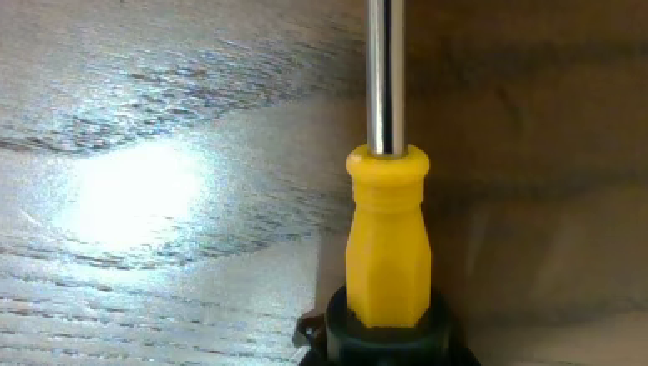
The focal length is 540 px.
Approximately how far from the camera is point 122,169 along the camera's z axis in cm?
8.4

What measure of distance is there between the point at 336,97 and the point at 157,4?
26mm

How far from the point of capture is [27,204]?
89 mm

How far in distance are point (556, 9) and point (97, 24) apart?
2.37 inches

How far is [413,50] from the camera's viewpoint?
0.072 m

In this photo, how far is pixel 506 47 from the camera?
0.070 m

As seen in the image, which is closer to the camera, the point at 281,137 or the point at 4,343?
the point at 281,137

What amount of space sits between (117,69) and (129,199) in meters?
0.020

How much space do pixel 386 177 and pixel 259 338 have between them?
4.3 cm

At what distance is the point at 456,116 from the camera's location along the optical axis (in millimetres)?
75

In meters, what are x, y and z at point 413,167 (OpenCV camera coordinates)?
(0.012, -0.002, 0.070)

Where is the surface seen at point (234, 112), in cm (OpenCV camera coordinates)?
(-1.2, -1.0, 7.8)

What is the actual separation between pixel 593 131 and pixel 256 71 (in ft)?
0.157

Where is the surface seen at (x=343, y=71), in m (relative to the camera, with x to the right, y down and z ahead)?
(0.003, -0.015, 0.074)

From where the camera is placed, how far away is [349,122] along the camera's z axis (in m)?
0.077

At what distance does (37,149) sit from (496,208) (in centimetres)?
6.9

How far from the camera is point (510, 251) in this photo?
0.083 metres

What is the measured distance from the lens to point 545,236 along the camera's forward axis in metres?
0.081

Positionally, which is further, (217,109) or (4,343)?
(4,343)

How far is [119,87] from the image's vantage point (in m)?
0.079
